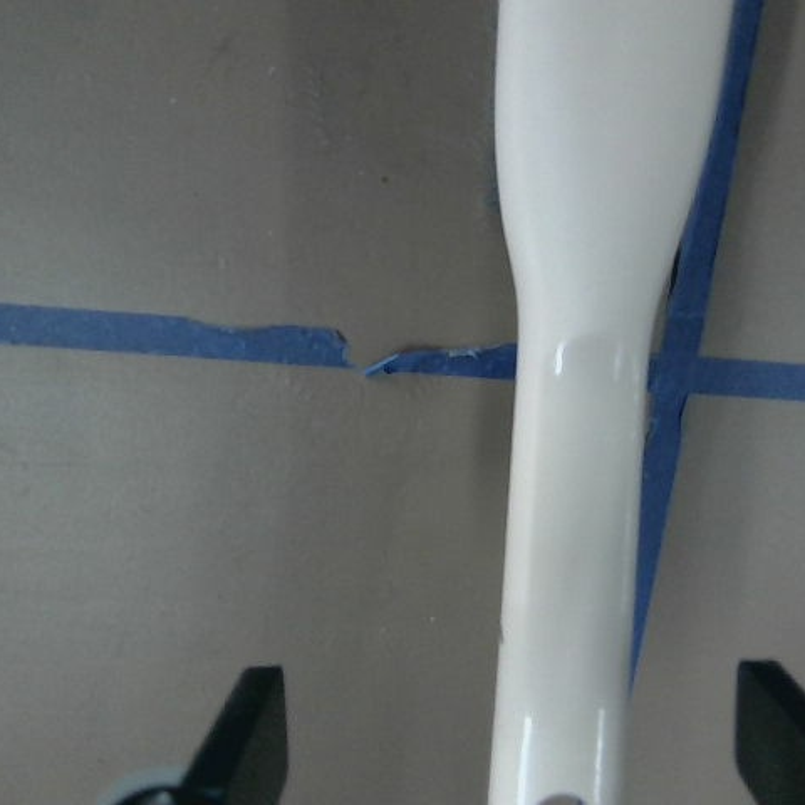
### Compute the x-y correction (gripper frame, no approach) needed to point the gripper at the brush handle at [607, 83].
14mm to the right, then 113mm up

